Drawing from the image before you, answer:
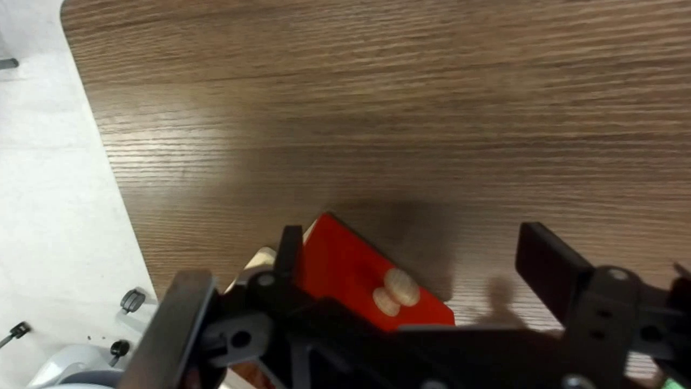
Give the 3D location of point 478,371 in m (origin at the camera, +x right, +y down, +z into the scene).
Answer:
(0.027, 0.036, 0.082)

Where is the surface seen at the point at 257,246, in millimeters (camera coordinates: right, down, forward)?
(-66, 37, 291)

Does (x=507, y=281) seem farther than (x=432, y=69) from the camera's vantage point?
Yes

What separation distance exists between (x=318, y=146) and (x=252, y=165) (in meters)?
0.049

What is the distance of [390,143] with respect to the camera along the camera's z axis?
0.238m

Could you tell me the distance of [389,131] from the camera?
235 mm

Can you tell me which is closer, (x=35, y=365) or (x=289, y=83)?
(x=289, y=83)

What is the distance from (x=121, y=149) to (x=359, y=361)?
27.3 cm

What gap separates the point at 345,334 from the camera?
0.084 metres

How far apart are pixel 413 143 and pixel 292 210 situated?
9.4 centimetres

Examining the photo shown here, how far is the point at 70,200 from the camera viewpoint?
1.449 metres

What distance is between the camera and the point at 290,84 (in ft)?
0.778

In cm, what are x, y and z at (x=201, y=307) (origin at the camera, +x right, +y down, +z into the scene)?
(-3.7, 2.8, 10.0)

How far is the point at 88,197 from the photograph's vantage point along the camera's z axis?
1422 mm

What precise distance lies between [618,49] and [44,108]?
161.6cm

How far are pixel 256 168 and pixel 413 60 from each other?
0.122 metres

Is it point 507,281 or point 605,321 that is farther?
point 507,281

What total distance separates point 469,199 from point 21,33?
1553mm

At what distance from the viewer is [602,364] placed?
0.241ft

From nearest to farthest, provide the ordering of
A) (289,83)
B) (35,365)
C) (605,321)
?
(605,321)
(289,83)
(35,365)

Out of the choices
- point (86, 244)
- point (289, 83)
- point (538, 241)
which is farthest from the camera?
point (86, 244)

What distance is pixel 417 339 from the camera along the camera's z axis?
0.293 ft

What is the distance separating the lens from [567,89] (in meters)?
0.205
